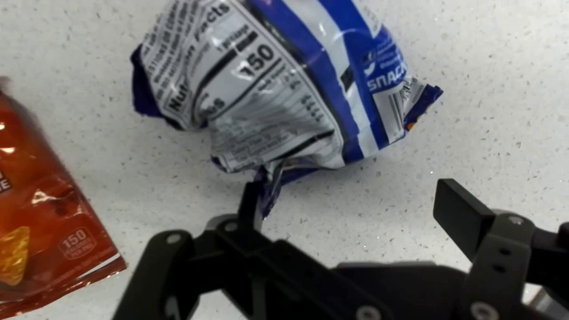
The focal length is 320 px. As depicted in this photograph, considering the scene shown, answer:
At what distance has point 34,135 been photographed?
0.187 m

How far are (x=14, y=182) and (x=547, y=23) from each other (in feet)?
0.972

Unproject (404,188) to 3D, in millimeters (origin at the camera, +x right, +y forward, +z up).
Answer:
(74, 205, -20)

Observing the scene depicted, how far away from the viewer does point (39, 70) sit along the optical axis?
178 millimetres

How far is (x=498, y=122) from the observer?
187mm

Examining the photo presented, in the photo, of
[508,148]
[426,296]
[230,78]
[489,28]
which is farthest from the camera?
[508,148]

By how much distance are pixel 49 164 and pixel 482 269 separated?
22.0cm

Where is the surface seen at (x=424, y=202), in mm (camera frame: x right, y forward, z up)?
(88, 209, -30)

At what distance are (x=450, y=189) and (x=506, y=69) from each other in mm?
84

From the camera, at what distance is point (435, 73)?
0.580 feet

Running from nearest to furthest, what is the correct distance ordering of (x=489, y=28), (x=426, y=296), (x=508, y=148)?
(x=426, y=296), (x=489, y=28), (x=508, y=148)

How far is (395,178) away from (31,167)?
213 mm

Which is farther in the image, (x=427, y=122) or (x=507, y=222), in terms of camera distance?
(x=427, y=122)

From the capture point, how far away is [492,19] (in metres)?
0.166

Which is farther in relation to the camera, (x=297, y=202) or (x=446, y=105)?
(x=297, y=202)

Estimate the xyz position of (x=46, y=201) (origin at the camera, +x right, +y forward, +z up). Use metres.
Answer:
(-0.141, 0.191, -0.027)

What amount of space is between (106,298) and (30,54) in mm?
176

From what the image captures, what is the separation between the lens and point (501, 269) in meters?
0.083

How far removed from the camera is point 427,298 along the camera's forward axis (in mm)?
81

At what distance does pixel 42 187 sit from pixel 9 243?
0.035 meters

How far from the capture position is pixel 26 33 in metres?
0.171

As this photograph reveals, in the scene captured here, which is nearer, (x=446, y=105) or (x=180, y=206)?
(x=446, y=105)

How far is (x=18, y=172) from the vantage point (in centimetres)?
18.0
